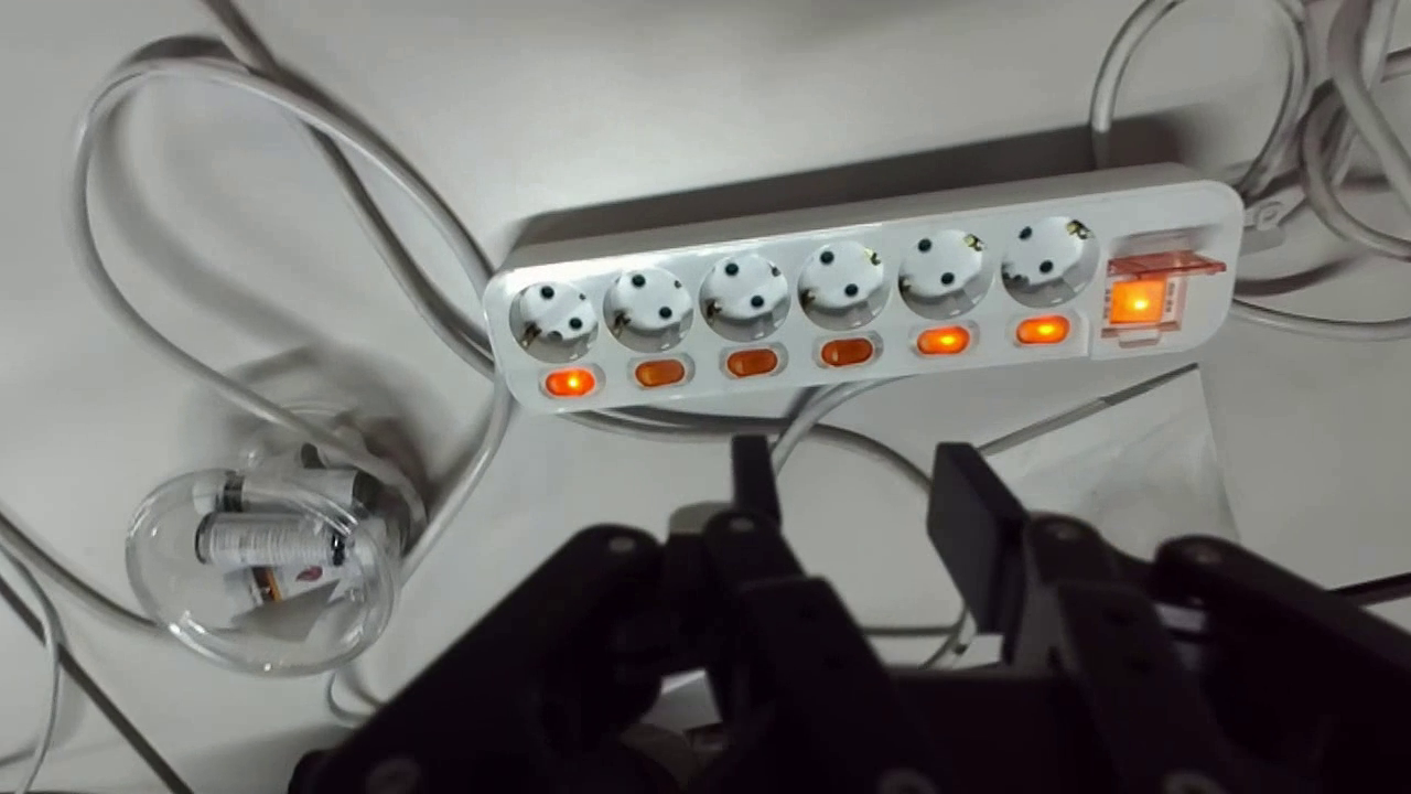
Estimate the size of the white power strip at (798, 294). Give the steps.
True size ≈ 31.0 cm
Opposite edges: (489, 325), (1237, 251)
Apparent size = √((1237 − 489)² + (325 − 251)²) = 752 px
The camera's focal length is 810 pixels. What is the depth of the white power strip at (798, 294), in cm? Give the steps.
Distance = focal length × true size / apparent size = 810 × 31.0 / 752 = 33.4 cm
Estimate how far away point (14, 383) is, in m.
0.40
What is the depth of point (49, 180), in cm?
35.7
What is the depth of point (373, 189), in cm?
36.2
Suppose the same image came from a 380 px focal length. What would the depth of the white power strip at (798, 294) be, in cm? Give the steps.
Distance = focal length × true size / apparent size = 380 × 31.0 / 752 = 15.7 cm
